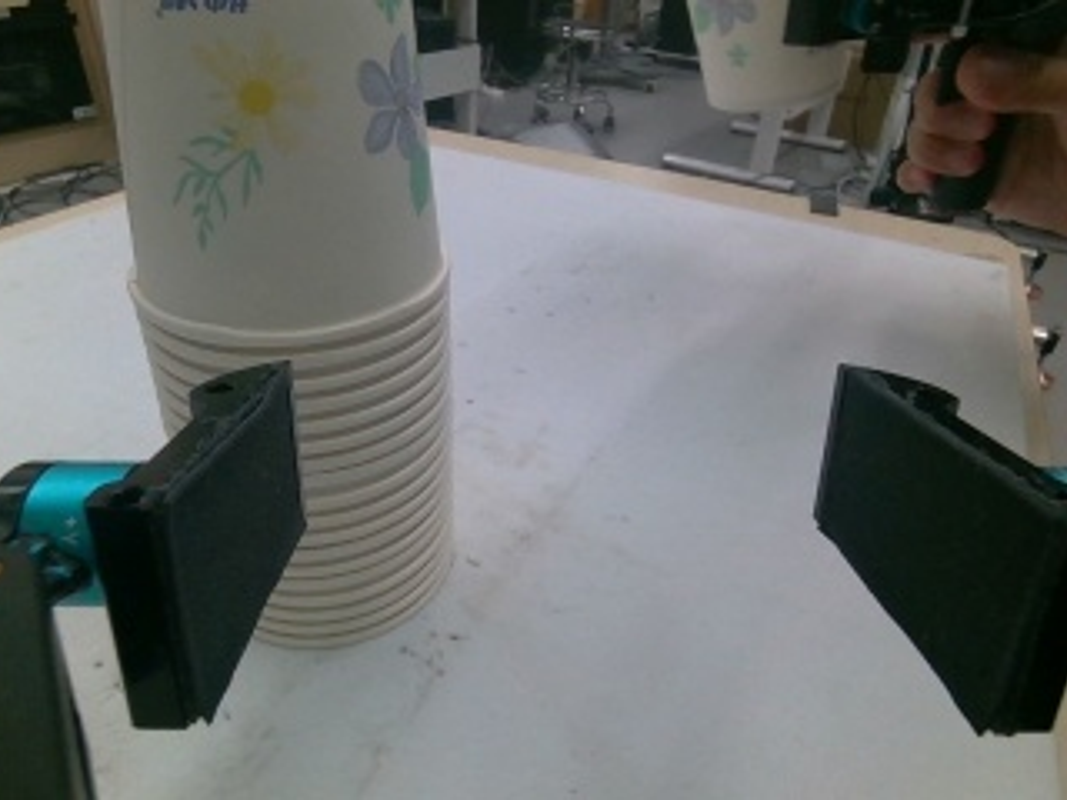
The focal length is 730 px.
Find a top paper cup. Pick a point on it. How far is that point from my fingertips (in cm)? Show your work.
Where the fingertips would meet: at (558, 447), depth ≈ 11.4 cm
Top paper cup: at (275, 135), depth ≈ 12.5 cm
Forward = object depth - fingertip depth = 12.5 - 11.4 = 1.1 cm
Right of the fingertips ≈ -4.8 cm
Down from the fingertips ≈ -5.3 cm
Straight-line distance = sqrt(forward^2 + right^2 + down^2) = sqrt(1.1^2 + (-4.8)^2 + (-5.3)^2) = 7.2 cm
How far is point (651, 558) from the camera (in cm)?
22.4
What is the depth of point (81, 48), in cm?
239.2
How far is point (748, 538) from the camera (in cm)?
23.3
